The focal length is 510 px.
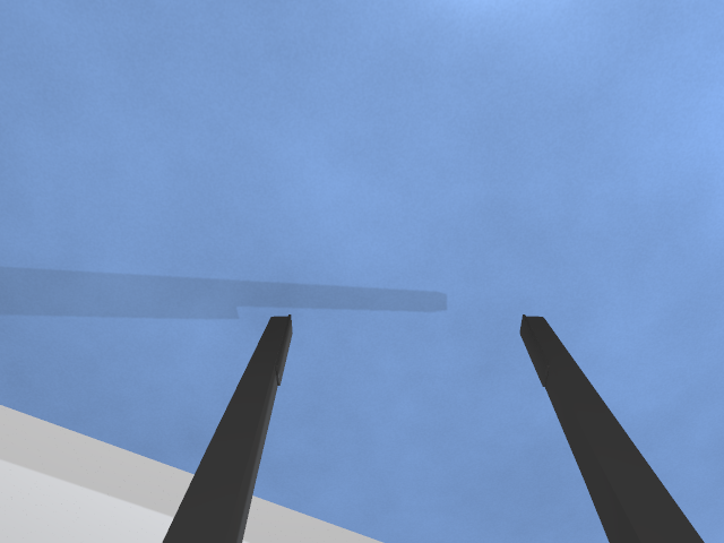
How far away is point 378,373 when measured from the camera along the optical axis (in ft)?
0.568

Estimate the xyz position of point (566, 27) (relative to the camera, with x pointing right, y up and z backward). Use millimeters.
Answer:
(51, 61, -127)

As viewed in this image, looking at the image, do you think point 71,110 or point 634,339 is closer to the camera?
point 71,110

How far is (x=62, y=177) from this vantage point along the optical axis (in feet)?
0.459

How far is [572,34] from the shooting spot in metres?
0.128

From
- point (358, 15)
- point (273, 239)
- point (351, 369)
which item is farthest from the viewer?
point (351, 369)

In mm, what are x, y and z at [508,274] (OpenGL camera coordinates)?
(45, -1, -158)

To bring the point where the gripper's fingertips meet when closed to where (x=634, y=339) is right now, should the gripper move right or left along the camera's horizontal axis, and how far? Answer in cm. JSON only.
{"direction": "right", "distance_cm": 7.7}

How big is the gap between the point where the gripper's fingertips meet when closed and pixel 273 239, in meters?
0.047

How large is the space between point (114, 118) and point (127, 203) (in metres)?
0.023

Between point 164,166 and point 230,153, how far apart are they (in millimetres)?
19

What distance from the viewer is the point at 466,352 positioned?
17.0 cm

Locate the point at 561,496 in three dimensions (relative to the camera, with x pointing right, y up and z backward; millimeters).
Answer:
(79, -89, -203)

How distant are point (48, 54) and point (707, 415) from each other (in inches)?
9.35

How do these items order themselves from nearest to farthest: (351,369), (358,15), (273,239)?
(358,15), (273,239), (351,369)

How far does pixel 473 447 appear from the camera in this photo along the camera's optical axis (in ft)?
0.621

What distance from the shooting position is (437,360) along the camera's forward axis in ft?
0.562

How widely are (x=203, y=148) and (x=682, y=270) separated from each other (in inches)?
5.83

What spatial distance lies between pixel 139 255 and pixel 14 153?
0.134ft

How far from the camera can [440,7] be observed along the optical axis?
124mm

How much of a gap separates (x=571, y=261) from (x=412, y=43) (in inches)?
3.16

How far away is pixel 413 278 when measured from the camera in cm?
15.7

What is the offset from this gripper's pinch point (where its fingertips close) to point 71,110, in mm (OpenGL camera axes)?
(-89, 58, 22)

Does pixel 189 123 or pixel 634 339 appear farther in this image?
pixel 634 339

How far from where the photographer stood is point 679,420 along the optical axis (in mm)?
186

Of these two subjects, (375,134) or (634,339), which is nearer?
(375,134)
